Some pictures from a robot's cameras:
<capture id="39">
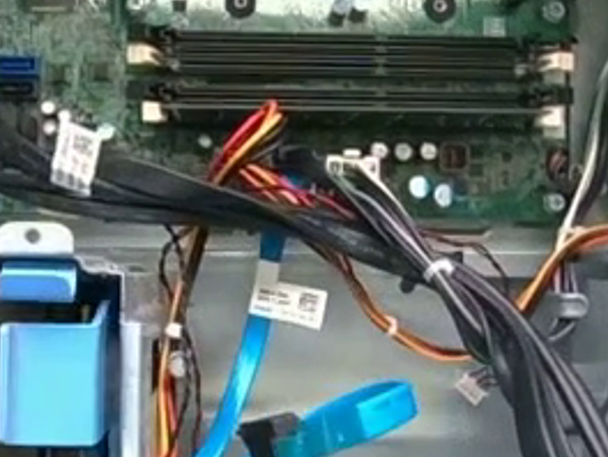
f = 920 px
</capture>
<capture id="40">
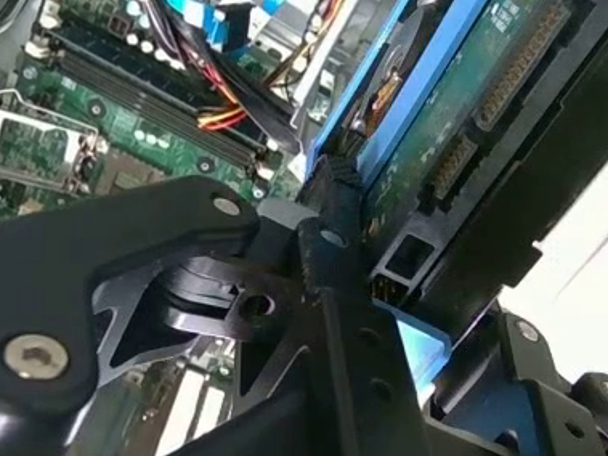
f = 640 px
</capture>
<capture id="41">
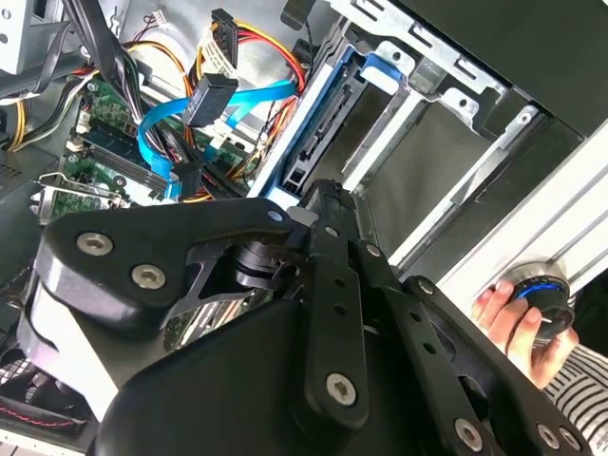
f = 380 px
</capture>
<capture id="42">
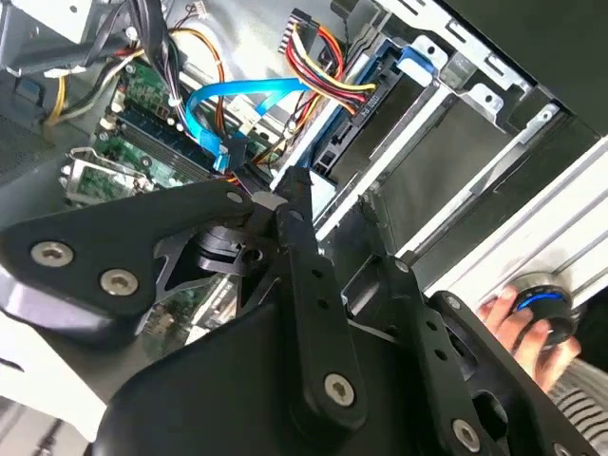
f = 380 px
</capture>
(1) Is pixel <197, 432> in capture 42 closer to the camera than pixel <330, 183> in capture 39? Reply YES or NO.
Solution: YES
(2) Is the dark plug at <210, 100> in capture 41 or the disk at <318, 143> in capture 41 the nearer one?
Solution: The dark plug
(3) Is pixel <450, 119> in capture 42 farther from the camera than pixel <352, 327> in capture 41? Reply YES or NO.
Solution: YES
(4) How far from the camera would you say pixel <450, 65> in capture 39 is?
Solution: 33.9 centimeters
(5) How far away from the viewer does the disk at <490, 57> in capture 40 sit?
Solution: 10.7 centimeters
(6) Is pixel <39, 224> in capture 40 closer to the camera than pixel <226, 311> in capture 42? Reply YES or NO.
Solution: YES
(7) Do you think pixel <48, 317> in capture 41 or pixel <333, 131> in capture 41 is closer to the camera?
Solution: Pixel <48, 317> in capture 41
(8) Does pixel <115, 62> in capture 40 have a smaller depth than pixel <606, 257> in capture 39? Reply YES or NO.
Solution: NO
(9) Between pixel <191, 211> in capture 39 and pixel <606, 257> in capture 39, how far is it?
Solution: 13.6 centimeters
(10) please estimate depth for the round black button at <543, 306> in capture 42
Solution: 38.5 centimeters
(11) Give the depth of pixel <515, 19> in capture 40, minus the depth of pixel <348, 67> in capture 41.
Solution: -6.3 centimeters
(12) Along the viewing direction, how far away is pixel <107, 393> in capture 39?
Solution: 20.3 centimeters
